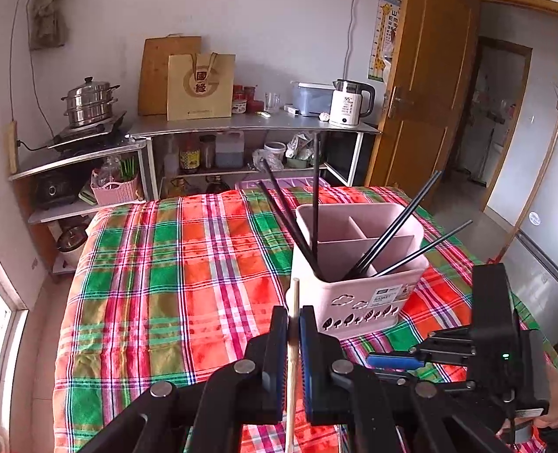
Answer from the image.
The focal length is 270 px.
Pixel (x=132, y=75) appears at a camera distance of 113.7 centimetres.
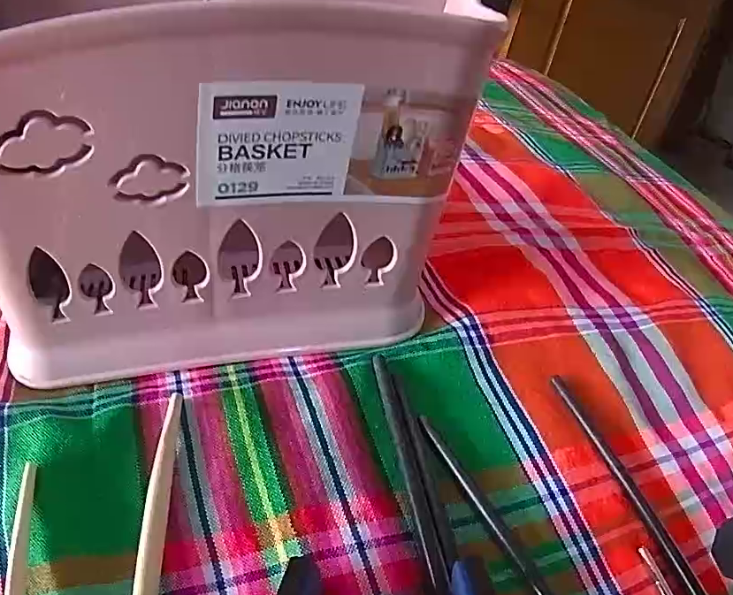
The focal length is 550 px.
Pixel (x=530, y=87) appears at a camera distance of 47.2 centimetres.
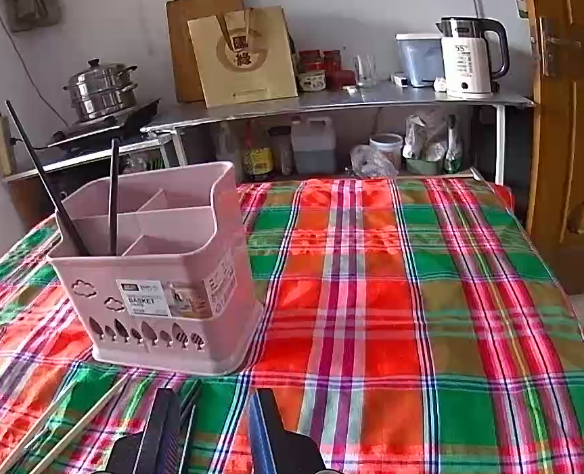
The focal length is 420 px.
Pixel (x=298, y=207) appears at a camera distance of 56.8 centimetres.
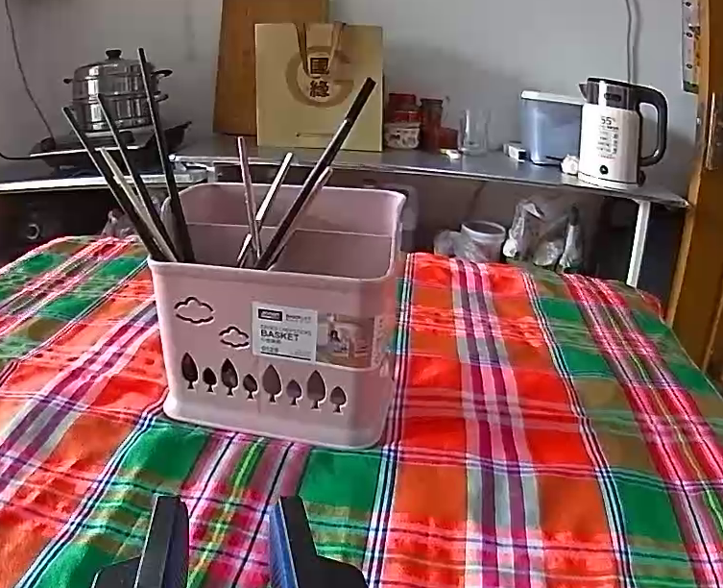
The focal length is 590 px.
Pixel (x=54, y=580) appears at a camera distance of 23.1 centimetres.
